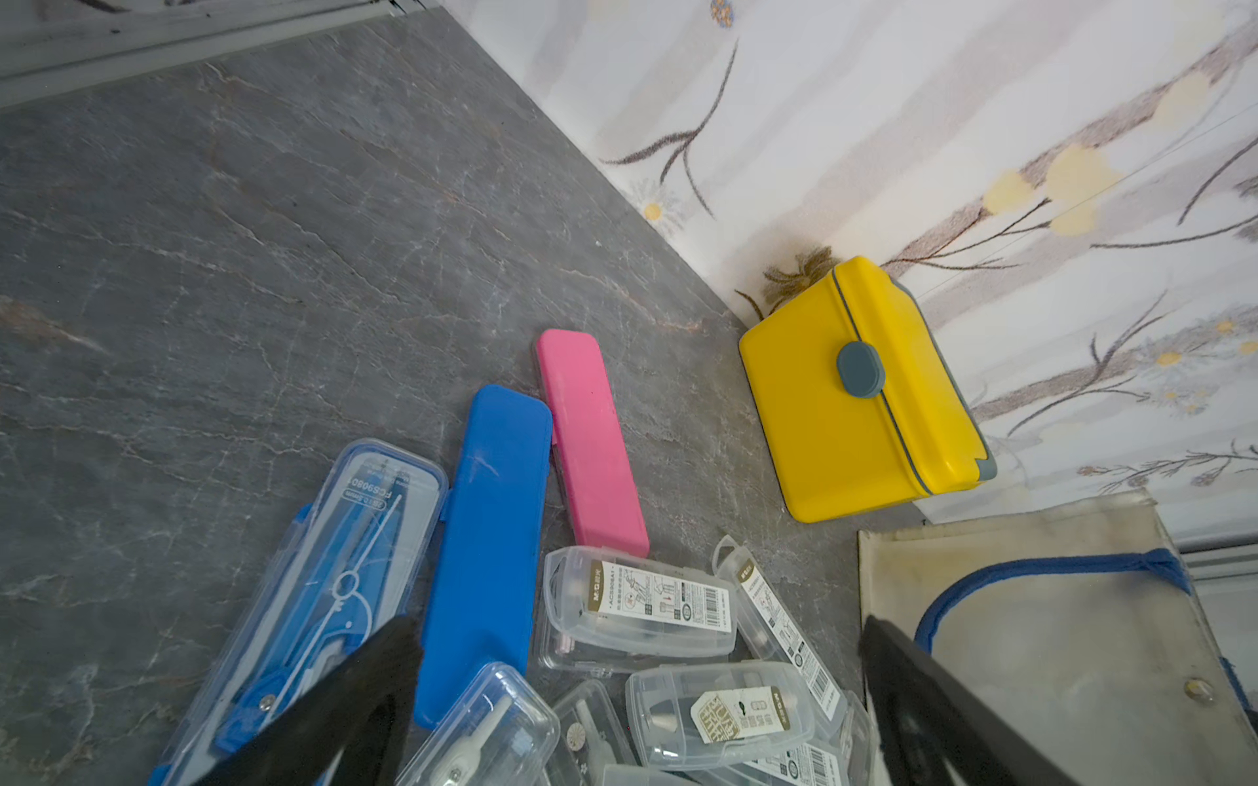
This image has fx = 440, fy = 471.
Question: Would you mind estimating how wide the blue case @ column 478, row 623 is, in cm? Reply in plain English.
Answer: Probably around 4.9 cm.

Question: Depth to the labelled case @ column 338, row 577, please. In cm, please. Reply in plain English.
Answer: Roughly 18.0 cm.

Question: Who's farther from the camera here, the pink case @ column 591, row 460 or the blue case @ column 478, row 623? Reply in plain English.
Answer: I'd go with the pink case.

